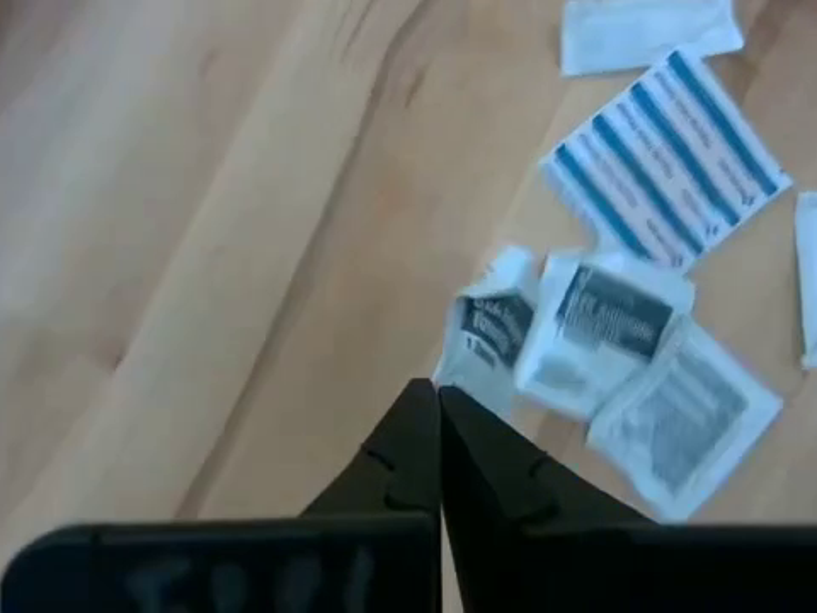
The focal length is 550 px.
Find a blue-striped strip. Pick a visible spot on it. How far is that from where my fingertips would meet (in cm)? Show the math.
Where the fingertips would meet: at (443, 407), depth ≈ 11.0 cm
Blue-striped strip: at (669, 135), depth ≈ 18.1 cm
Forward = object depth − fingertip depth = 18.1 − 11.0 = 7.1 cm
Right of the fingertips ≈ 8.2 cm
Down from the fingertips ≈ -7.7 cm
Total distance = √(forward² + right² + down²) = √(7.1² + 8.2² + (-7.7)²) = 13.3 cm
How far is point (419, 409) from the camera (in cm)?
9.3
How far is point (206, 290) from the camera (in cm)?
17.6
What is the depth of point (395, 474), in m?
0.069
